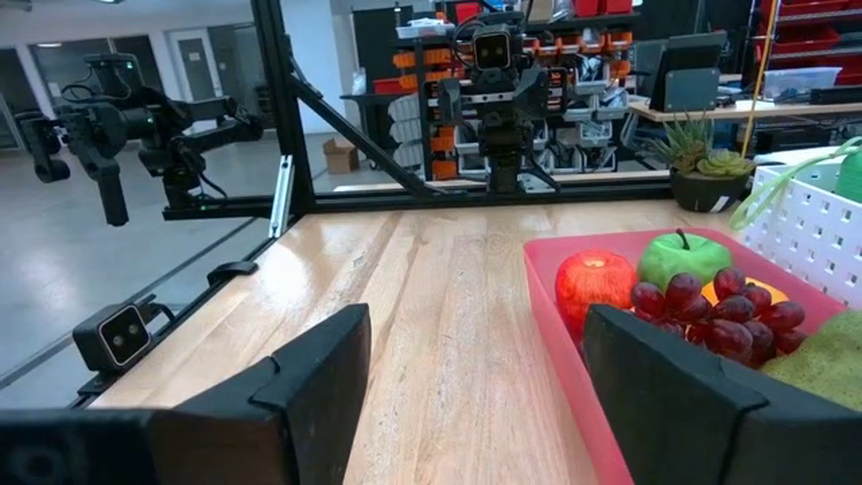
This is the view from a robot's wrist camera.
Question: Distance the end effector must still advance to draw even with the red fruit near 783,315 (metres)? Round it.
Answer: In the pointing direction, the distance still to close between the jaws and the red fruit near 783,315 is 0.16 m.

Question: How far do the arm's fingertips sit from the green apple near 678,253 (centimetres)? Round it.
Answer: Distance from the claw tips to the green apple near 678,253 is estimated at 32 cm.

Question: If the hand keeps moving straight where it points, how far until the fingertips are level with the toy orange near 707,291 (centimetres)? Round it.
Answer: For the fingertips to be even with the toy orange near 707,291, the arm must advance 20 cm.

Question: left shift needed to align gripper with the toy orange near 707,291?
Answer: No.

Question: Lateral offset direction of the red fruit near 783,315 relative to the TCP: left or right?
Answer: To line up with the red fruit near 783,315, the gripper must shift right.

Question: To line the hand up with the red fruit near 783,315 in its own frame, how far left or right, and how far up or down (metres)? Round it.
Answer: To center the red fruit near 783,315 on the tool axis, the gripper moves 0.22 m right and 0.09 m down.

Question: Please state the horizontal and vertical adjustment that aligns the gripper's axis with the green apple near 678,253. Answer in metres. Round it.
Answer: The alignment correction needed for the green apple near 678,253 in the gripper's frame is 0.20 m right and 0.08 m down.

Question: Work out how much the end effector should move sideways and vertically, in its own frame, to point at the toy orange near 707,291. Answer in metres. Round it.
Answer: To center the toy orange near 707,291 on the tool axis, the gripper moves 0.20 m right and 0.09 m down.

